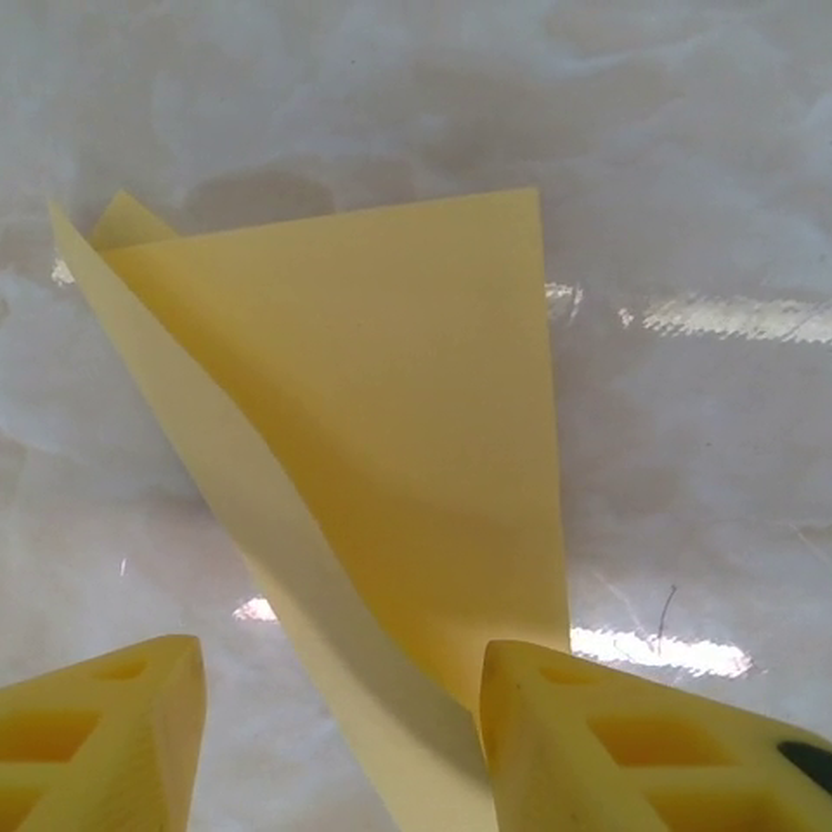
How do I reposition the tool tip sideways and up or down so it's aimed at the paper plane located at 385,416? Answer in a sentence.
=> The sideways and vertical offset from the gripper's axis to the paper plane located at 385,416 is 0.007 m to the right and 0.024 m up.
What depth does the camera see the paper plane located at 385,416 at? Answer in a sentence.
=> The paper plane located at 385,416 sits 0.112 m from the camera.
